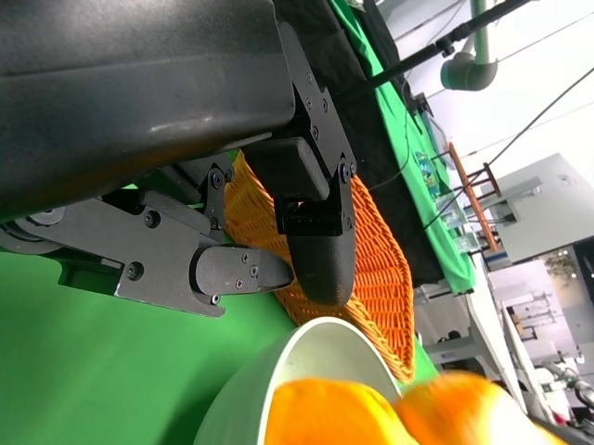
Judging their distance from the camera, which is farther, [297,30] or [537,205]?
[537,205]

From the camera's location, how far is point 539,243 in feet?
4.179

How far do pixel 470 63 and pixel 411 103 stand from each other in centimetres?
28.0

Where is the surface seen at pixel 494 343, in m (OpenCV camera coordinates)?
(0.673, 0.425, 1.273)

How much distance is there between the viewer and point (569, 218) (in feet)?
4.120

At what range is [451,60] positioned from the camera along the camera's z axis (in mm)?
1399

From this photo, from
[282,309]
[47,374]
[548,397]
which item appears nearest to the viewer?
[47,374]

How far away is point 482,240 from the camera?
1.169 metres

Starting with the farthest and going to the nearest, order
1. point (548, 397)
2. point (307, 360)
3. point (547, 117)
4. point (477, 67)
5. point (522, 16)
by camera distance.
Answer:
point (548, 397) → point (547, 117) → point (522, 16) → point (477, 67) → point (307, 360)

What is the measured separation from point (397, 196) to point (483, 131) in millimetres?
1294

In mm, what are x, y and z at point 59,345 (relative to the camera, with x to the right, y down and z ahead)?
(-129, 65, 191)

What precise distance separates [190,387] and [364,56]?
0.775 metres

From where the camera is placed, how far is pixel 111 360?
211 millimetres

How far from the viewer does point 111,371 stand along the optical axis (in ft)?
0.682

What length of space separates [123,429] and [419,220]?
0.883 m

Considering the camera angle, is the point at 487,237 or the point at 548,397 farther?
the point at 548,397

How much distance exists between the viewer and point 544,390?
2490 millimetres

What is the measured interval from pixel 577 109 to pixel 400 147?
143.5 centimetres

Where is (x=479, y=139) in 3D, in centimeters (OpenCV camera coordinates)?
(96.0, -45.5, 197.4)

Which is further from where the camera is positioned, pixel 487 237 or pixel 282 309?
pixel 487 237

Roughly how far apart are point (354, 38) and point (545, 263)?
5.640 metres

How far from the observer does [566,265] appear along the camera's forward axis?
5.162 meters

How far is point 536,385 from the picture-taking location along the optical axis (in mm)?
2294
